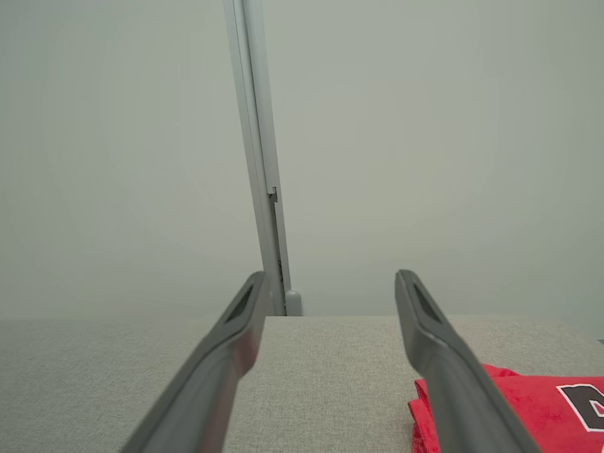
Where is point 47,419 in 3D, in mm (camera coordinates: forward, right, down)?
(290, -242, 183)

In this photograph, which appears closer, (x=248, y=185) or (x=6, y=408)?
(x=6, y=408)

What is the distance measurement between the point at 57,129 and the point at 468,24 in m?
0.89

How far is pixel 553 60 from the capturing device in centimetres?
54.7

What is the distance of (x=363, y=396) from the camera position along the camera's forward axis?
284 millimetres

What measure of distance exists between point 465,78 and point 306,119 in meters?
0.32

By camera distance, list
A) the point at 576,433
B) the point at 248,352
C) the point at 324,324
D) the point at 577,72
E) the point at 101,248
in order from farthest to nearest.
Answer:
the point at 101,248, the point at 577,72, the point at 324,324, the point at 576,433, the point at 248,352

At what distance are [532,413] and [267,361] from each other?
0.26 metres

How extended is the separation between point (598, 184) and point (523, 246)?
186 mm

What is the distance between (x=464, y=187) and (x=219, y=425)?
0.69 m

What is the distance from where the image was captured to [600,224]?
60.1cm

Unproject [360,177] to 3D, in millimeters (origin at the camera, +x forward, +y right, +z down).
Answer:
(668, 126, -106)

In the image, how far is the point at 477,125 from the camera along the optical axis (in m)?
0.60

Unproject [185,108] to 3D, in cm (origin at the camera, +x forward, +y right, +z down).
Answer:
(69.3, -24.2, -24.7)

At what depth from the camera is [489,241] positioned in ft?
2.15

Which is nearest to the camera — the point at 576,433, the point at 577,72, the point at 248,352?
the point at 248,352

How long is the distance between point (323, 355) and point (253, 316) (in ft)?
0.97

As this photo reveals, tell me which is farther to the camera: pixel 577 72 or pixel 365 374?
pixel 577 72

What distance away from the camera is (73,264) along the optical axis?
85.0 cm

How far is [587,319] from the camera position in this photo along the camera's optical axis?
662mm

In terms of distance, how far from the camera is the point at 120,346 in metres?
0.41

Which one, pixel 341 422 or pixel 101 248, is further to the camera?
pixel 101 248

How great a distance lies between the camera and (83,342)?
42.8 cm
